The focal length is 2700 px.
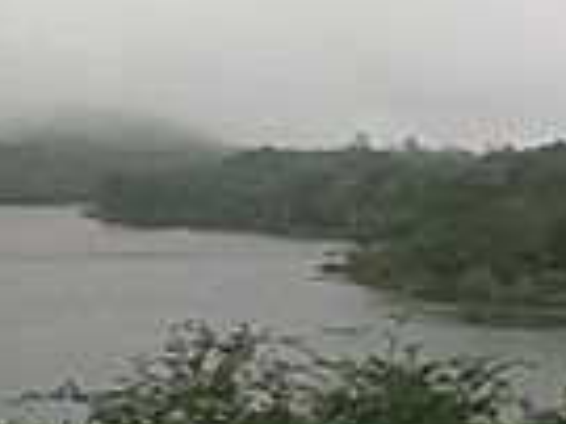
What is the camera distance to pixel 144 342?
5121cm

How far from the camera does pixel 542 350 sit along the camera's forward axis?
1971 inches

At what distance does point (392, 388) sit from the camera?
54.3 feet

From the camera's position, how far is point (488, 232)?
67.5m
